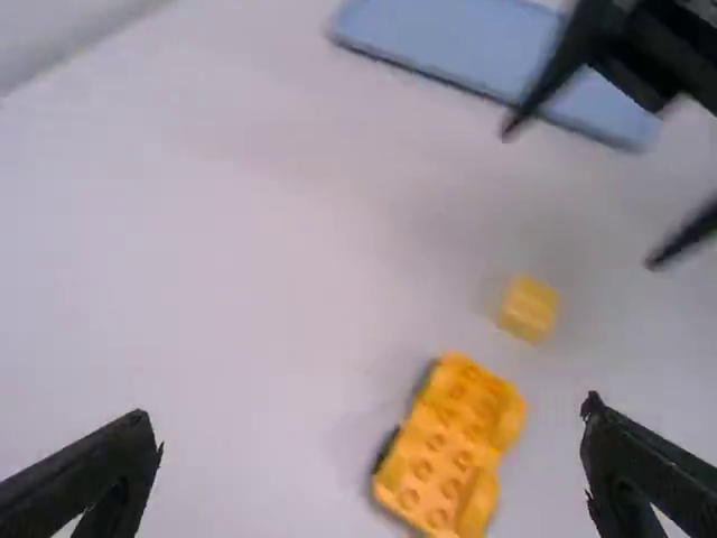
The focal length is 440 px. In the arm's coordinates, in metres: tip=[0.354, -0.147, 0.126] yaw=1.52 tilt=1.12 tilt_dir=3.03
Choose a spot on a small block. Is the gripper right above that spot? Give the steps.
Small block: at (527, 308)
Where the gripper would land: (334, 535)
Offset right in the image ≈ 0.126 m
Offset up in the image ≈ 0.135 m
Image right, in the arm's axes = (cos(yaw), sin(yaw)) = (cos(1.52), sin(1.52)) = (0.051, 0.999)
Image up, in the arm's axes = (-sin(yaw), cos(yaw)) = (-0.999, 0.051)
Move = offset right · image right + offset up · image up = 0.126 · (0.051, 0.999) + 0.135 · (-0.999, 0.051) = (-0.128, 0.133) m
Goal = tip + move = (0.354, -0.147) + (-0.128, 0.133) = (0.226, -0.014) m
Length of the move = √((-0.128)² + 0.133²) = 0.185 m
Lined up (within 0.02 m)? 0.185 ≥ 0.02, so no
